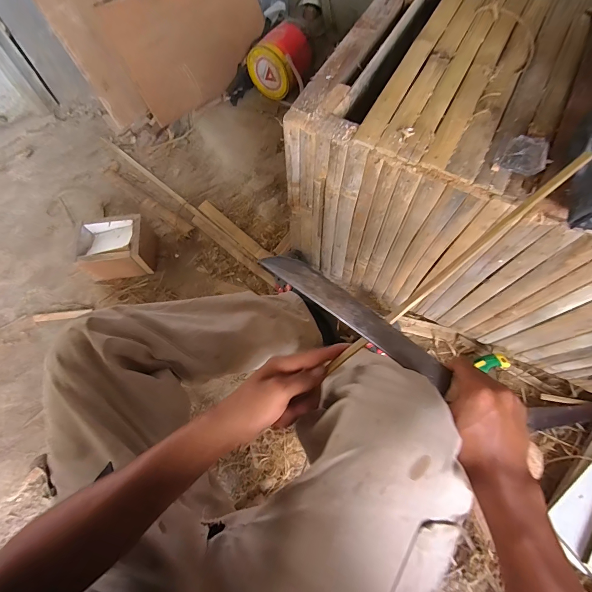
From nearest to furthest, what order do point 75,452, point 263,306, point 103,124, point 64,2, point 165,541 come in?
point 165,541 < point 75,452 < point 263,306 < point 64,2 < point 103,124

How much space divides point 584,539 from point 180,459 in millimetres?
770

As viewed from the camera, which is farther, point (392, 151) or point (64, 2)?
point (64, 2)

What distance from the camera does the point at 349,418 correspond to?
28.6 cm

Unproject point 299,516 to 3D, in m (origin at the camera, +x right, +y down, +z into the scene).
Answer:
(0.003, 0.208, 0.309)

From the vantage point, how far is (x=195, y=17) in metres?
0.937

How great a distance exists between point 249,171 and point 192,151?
0.202m

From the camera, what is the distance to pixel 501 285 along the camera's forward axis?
0.554 m

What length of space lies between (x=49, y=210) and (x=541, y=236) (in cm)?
117.9

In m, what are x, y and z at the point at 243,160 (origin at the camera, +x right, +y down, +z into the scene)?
(-0.156, -0.405, 0.975)

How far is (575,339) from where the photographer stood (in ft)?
1.925

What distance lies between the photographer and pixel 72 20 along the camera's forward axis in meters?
0.805

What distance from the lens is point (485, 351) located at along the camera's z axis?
2.498 feet

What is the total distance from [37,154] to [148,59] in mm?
468

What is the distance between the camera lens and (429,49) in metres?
0.521

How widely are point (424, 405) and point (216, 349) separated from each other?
40.7 cm

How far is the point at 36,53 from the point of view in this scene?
3.113ft

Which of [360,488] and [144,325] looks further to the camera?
[144,325]

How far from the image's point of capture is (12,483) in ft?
2.255

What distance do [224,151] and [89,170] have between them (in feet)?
1.364

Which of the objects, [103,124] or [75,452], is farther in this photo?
[103,124]

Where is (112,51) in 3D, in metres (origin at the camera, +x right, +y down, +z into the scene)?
(-0.504, -0.671, 0.898)

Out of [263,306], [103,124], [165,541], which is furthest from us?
[103,124]
